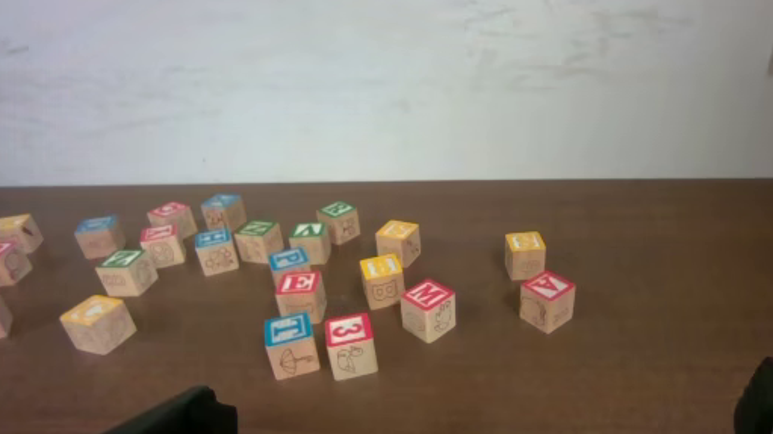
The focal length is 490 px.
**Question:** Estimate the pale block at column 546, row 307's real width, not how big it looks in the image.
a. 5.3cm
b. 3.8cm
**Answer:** b. 3.8cm

